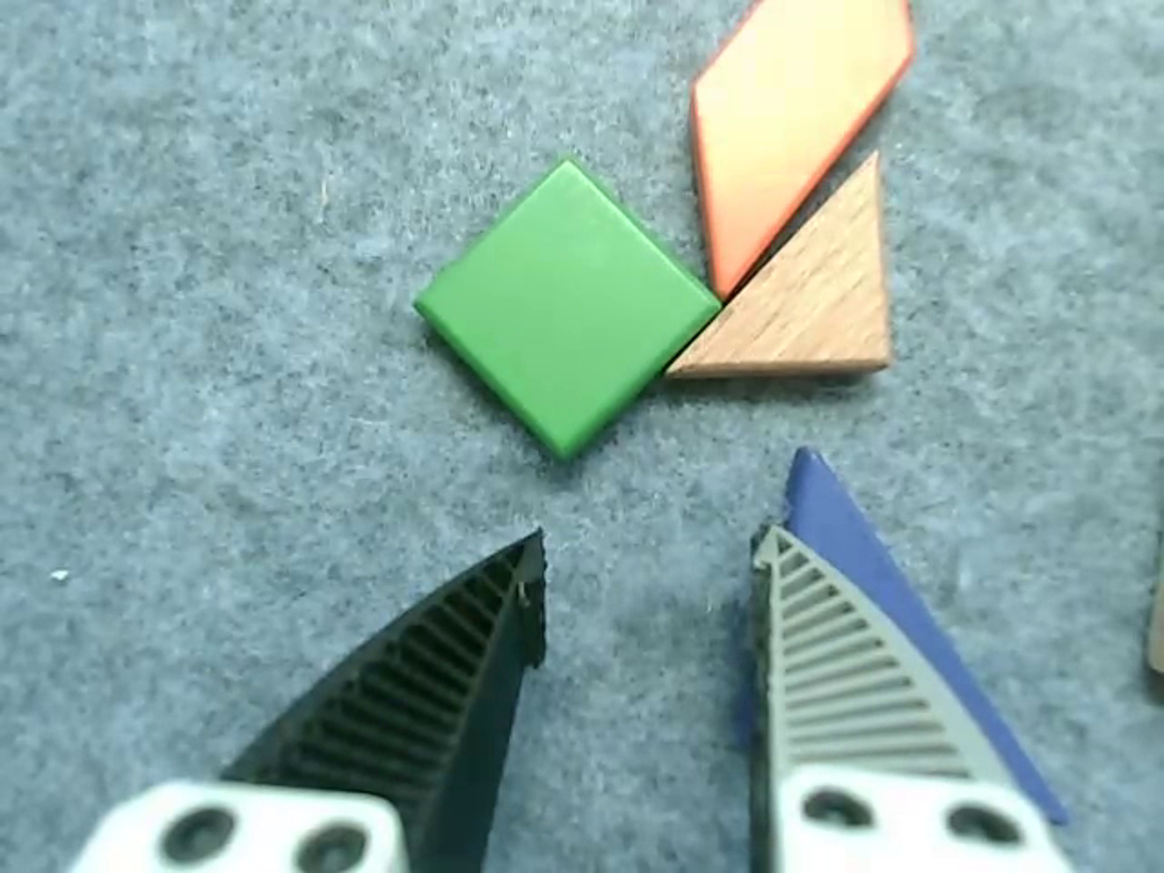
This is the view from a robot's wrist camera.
From the camera's view, which side of the green square should you push, left or right, to slide it away from the dark blue triangle located at (x=826, y=519)?
Right
After spinning the image half a turn, is the tan triangle located at (x=810, y=313) on the right-hand side?
No
Once the image is turned upside down by a half-turn rotation, is the green square on the left or right of the tan triangle located at (x=810, y=313)?
Right
